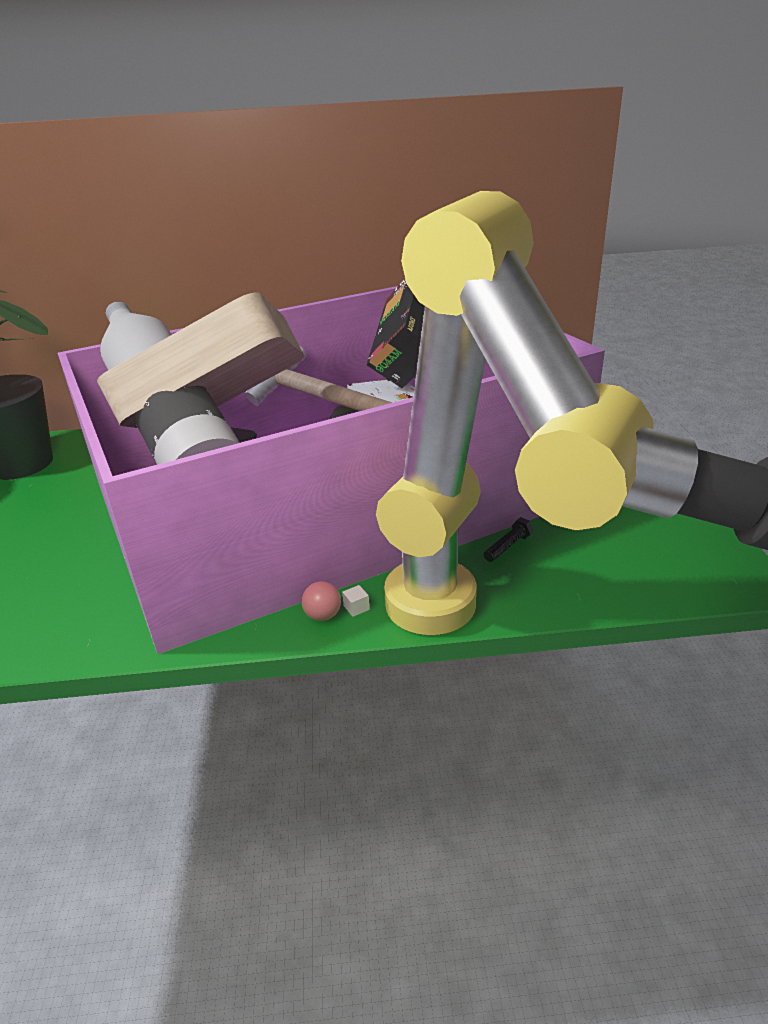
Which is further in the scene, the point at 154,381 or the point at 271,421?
the point at 271,421

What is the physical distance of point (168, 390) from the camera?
29.71 inches

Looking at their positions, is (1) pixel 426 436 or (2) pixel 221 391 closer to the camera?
(1) pixel 426 436

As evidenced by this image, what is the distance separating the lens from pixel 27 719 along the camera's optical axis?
1785 millimetres

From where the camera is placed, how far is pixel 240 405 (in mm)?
1100

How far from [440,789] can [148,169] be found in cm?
136.3

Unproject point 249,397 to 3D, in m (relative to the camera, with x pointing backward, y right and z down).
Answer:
(-1.027, -0.198, -0.168)

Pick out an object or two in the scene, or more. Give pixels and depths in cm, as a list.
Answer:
- block (356, 600): 79.6 cm
- bin (207, 357): 74.9 cm

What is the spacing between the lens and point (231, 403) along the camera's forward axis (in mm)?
1091

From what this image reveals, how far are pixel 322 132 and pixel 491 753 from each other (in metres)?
1.335

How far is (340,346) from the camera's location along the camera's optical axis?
113.1 centimetres

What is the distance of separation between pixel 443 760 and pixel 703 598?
977 millimetres

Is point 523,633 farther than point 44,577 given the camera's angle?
No

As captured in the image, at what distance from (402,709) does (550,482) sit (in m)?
1.359

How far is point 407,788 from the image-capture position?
1568 mm

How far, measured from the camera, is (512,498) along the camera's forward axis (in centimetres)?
91.4

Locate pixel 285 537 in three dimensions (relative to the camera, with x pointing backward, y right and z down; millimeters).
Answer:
(-774, -109, 28)

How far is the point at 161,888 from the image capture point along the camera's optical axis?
4.608 ft
